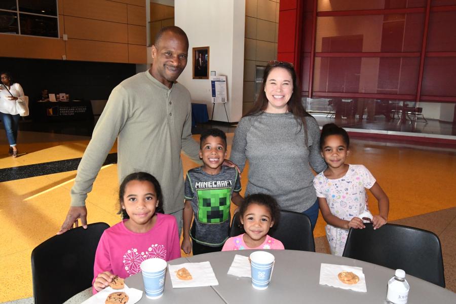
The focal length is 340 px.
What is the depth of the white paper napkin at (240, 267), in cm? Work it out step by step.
Edge pixels: (226, 273), (251, 273)
Physical span ≈ 10.0 cm
Span in the image = 251 − 226 = 25 px
Depth = focal length × physical span / span in the image = 340 × 10.0 / 25 = 136.0 cm
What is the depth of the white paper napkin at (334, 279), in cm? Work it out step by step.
Edge pixels: (319, 274), (365, 280)
Physical span ≈ 18.5 cm
Span in the image = √((365 − 319)² + (280 − 274)²) = 46 px
Depth = focal length × physical span / span in the image = 340 × 18.5 / 46 = 136.7 cm
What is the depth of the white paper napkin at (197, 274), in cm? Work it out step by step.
Edge pixels: (169, 276), (214, 273)
Physical span ≈ 17.7 cm
Span in the image = √((214 − 169)² + (276 − 273)²) = 45 px
Depth = focal length × physical span / span in the image = 340 × 17.7 / 45 = 133.7 cm
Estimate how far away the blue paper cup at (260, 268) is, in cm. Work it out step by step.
Edge pixels: (261, 251), (261, 290)
Physical span ≈ 14.3 cm
Span in the image = 290 − 251 = 39 px
Depth = focal length × physical span / span in the image = 340 × 14.3 / 39 = 124.7 cm
